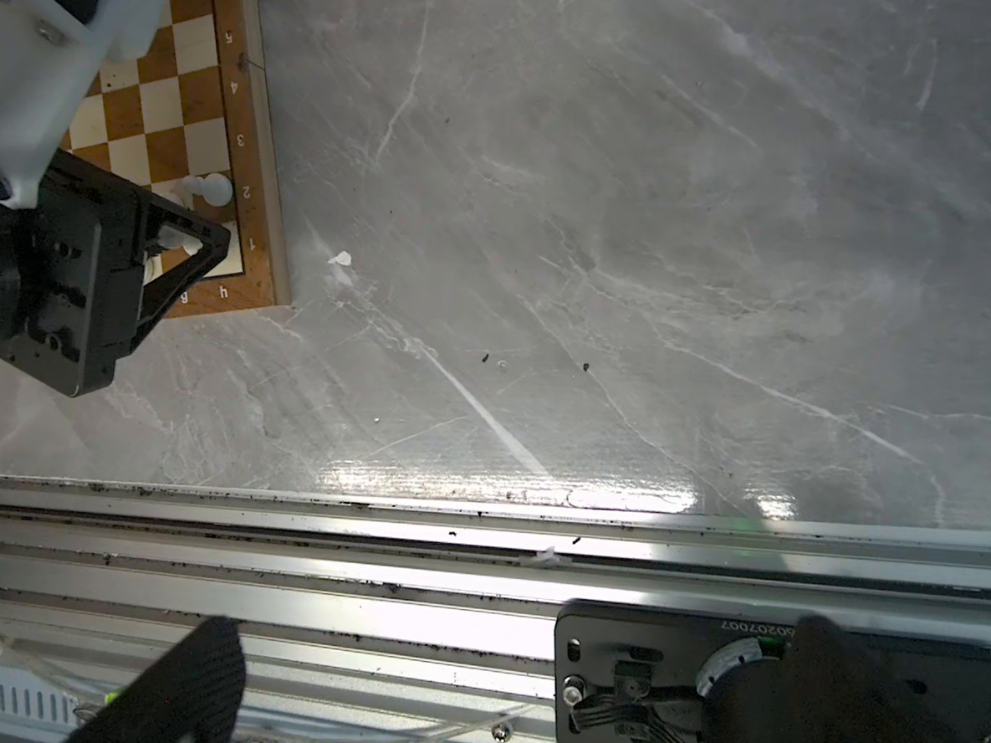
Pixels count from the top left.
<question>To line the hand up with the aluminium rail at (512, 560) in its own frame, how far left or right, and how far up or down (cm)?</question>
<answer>Right: 0.2 cm and down: 15.6 cm.</answer>
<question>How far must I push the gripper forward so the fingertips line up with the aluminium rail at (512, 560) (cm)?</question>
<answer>Approx. 15.7 cm.</answer>
